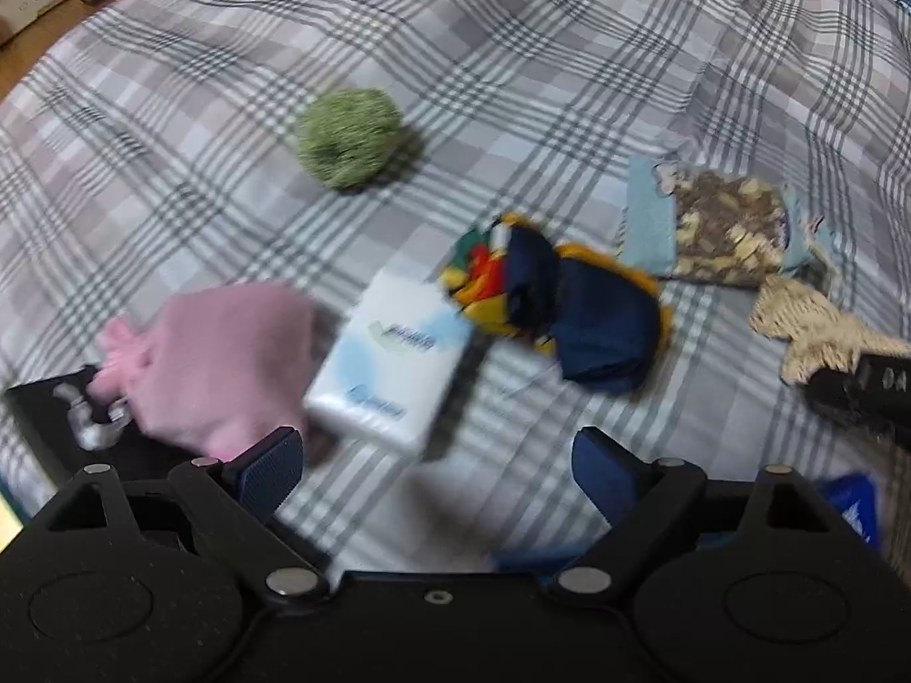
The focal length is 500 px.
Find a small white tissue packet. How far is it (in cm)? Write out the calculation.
Location: (386, 373)
Edges: (359, 436), (421, 283)
Span in pixels = sqrt((421 - 359)^2 + (436 - 283)^2) = 165 px
Actual span ≈ 7.0 cm
Depth = focal length * actual span / span in pixels = 500 * 7.0 / 165 = 21.2 cm
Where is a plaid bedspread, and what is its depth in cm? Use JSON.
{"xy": [541, 52], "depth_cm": 35.2}
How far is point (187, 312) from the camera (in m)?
0.187
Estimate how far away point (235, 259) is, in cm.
26.2
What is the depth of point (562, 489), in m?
0.194
